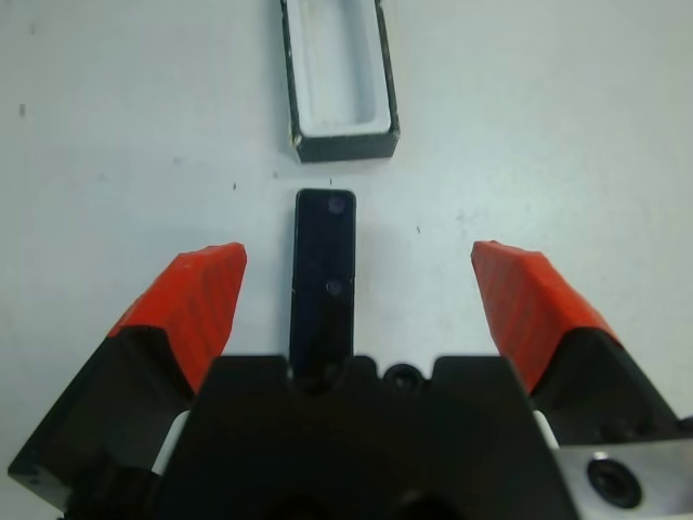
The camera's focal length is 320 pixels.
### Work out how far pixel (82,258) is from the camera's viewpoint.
~0.148 m

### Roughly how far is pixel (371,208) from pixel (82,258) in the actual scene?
~0.137 m

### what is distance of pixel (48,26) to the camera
~0.159 m

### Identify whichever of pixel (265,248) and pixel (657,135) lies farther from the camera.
pixel (657,135)

